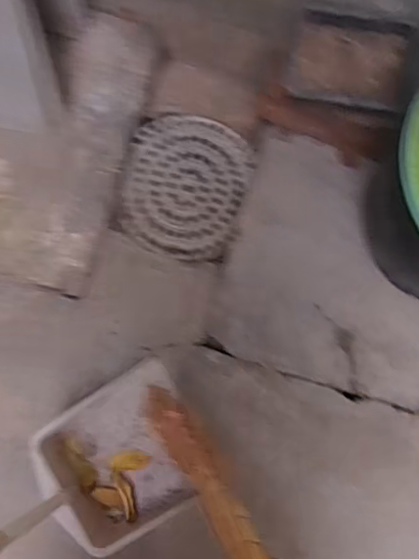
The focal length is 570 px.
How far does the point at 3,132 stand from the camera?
102.6 centimetres

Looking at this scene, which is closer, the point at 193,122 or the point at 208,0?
the point at 208,0

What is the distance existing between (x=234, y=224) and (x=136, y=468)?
47.3 cm

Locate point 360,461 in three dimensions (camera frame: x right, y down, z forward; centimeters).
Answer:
(26.3, 31.8, 97.7)

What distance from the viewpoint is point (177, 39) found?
3.535ft

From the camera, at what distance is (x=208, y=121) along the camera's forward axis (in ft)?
3.597

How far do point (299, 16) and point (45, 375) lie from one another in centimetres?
75.0

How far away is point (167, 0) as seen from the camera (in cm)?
101.3

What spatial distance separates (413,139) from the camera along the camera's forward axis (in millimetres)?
740

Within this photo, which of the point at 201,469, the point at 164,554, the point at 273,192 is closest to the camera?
the point at 201,469

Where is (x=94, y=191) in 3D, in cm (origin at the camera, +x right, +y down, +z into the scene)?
(-20.9, -15.9, 104.0)

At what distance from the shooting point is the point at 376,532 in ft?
3.156

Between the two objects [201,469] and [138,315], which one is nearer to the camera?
[201,469]

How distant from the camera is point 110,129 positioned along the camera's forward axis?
1.047m

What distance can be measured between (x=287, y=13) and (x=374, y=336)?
0.555 meters

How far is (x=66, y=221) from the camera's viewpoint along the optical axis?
102.3 cm

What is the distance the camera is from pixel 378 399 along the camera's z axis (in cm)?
98.6

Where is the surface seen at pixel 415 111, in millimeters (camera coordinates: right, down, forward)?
(264, -214, 750)

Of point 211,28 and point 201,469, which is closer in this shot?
point 201,469

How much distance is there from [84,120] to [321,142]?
1.403ft

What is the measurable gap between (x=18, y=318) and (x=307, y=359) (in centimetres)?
52.2

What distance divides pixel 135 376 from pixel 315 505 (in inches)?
15.04

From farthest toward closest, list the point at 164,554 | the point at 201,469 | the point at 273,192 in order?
the point at 273,192
the point at 164,554
the point at 201,469
